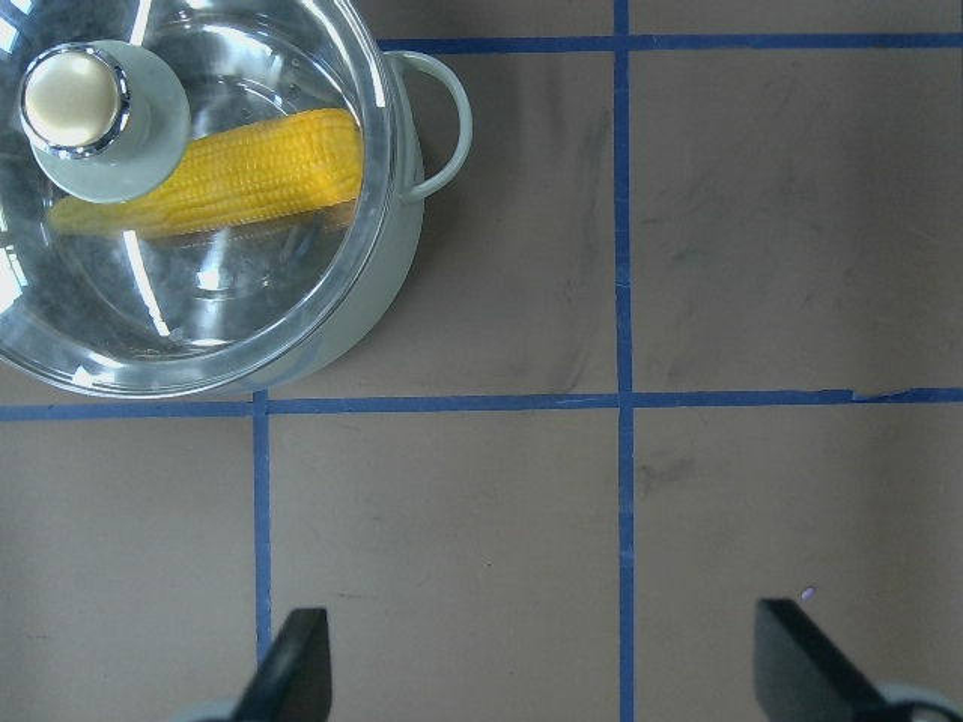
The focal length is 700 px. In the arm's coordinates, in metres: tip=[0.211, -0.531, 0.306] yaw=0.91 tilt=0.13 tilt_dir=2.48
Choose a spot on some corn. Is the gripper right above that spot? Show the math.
Corn: at (295, 164)
Where the gripper would land: (505, 464)
Gap right in the image ~ -0.111 m
Gap up in the image ~ 0.172 m
Image right, in the arm's axes = (cos(yaw), sin(yaw)) = (cos(0.91), sin(0.91)) = (0.614, 0.790)
Image up, in the arm's axes = (-sin(yaw), cos(yaw)) = (-0.790, 0.614)
Move = gap right * image right + gap up * image up = -0.111 * (0.614, 0.790) + 0.172 * (-0.790, 0.614) = (-0.204, 0.018) m
New position = tip + move = (0.211, -0.531) + (-0.204, 0.018) = (0.007, -0.513) m
Length of the move = sqrt((-0.204)**2 + 0.018**2) = 0.205 m
Lined up (within 0.02 m)? 0.205 >= 0.02, so no
